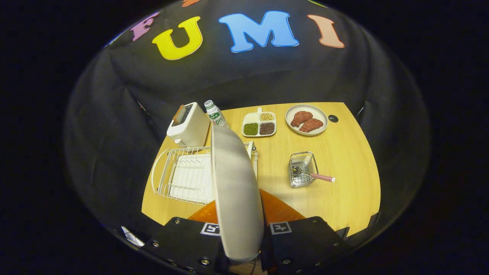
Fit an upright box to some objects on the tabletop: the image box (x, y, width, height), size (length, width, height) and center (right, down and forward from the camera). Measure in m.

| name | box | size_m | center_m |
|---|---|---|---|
| metal wire basket | [288, 152, 30, 36] | [0.147, 0.110, 0.076] | [0.196, 0.107, 0.369] |

